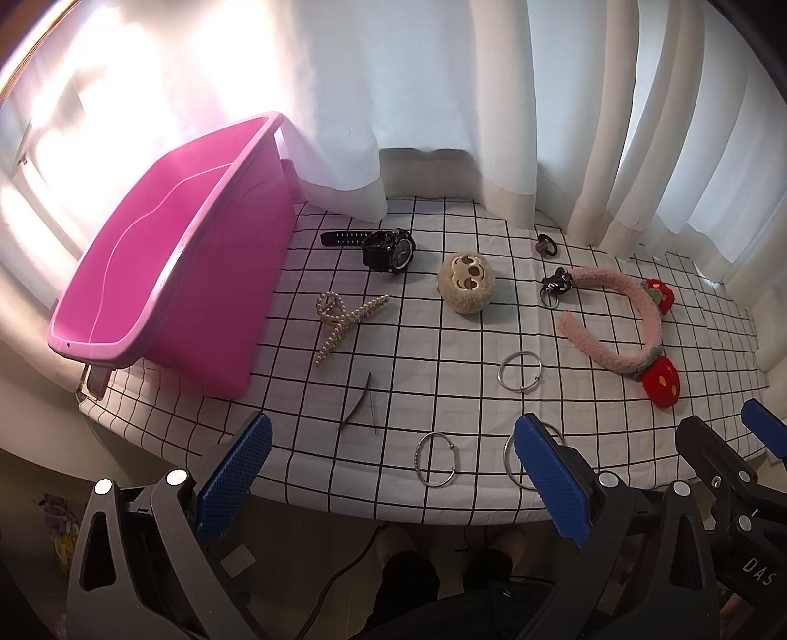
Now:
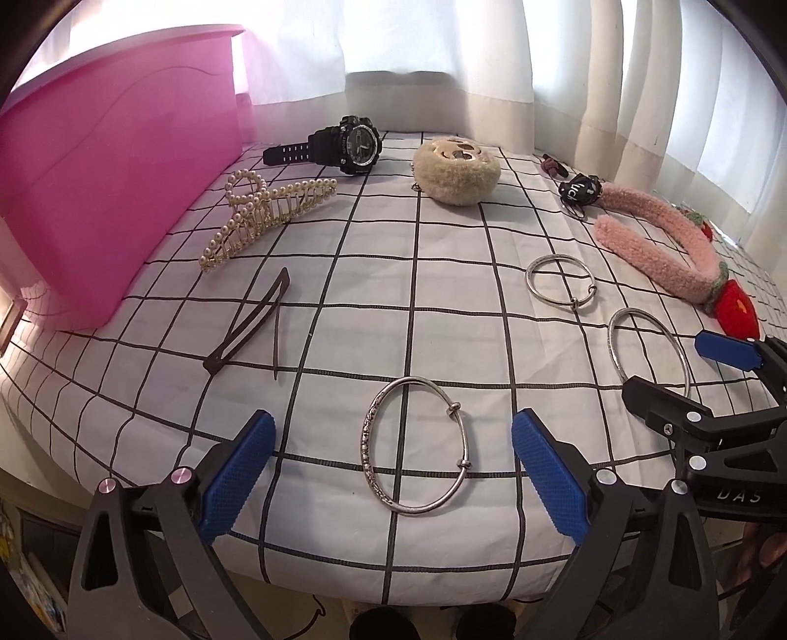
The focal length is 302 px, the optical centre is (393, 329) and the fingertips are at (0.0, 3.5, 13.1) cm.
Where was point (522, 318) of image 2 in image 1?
[490, 399]
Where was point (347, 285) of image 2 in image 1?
[402, 379]
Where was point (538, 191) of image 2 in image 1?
[526, 281]
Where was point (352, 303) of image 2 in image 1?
[407, 391]
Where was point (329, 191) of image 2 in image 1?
[384, 302]
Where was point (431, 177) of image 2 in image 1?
[449, 300]
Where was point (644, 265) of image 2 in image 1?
[585, 350]
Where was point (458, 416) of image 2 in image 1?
[453, 449]
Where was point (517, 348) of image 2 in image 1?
[484, 417]
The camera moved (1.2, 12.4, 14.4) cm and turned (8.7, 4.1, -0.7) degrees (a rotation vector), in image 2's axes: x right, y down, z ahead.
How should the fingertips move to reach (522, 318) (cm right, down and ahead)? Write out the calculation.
In image 1: (490, 399)
Lens distortion: small
Without the rotation = (490, 399) rotated by (-8.7, -4.1, 0.7) degrees = (470, 449)
Shift in y = 449 - 318 = 131 px
Pixels from centre = 449 - 329 = 120 px
Depth = (focal length * move down - pixels from centre * move ahead) / shift = (302 * 12.4 - 120 * 14.4) / 131 = (3744.8 - 1728) / 131 = 2016.8 / 131 = 15.4 cm
Right of the camera: about 6.9 cm
Down from the camera: about -0.6 cm
From the fingertips = (right, down, depth) - fingertips = (6.9, -0.6, 15.4) - (0.0, 3.5, 13.1) = (6.9, -4.1, 2.3) cm
Would the fingertips close on that exact spot? no
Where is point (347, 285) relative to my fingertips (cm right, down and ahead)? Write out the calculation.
In image 1: (402, 379)
Lens distortion: small
Without the rotation = (402, 379) rotated by (-8.7, -4.1, 0.7) degrees = (379, 428)
Shift in y = 428 - 285 = 143 px
Pixels from centre = 428 - 329 = 99 px
Depth = (focal length * move down - pixels from centre * move ahead) / shift = (302 * 12.4 - 99 * 14.4) / 143 = (3744.8 - 1425.6) / 143 = 2319.2 / 143 = 16.2 cm
Right of the camera = (x - centre x) * depth / focal length = (347 - 393) * 16.2 / 302 = -2.5 cm
Down from the camera = (y - centre y) * depth / focal length = (285 - 329) * 16.2 / 302 = -2.4 cm
From the fingertips = (right, down, depth) - fingertips = (-2.5, -2.4, 16.2) - (0.0, 3.5, 13.1) = (-2.5, -5.9, 3.1) cm
Would the fingertips close on that exact spot? no
